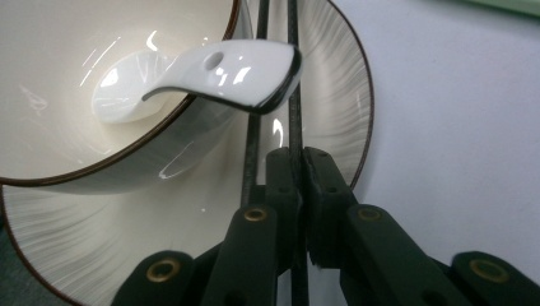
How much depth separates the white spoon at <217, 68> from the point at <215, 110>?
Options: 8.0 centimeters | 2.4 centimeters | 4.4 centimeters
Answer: 2.4 centimeters
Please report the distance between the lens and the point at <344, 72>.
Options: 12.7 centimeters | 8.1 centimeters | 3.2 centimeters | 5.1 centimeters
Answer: 12.7 centimeters
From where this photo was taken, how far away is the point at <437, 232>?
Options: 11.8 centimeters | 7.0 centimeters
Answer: 11.8 centimeters
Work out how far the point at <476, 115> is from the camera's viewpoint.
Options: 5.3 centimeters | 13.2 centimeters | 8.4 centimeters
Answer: 13.2 centimeters
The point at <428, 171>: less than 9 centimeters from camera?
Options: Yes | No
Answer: No
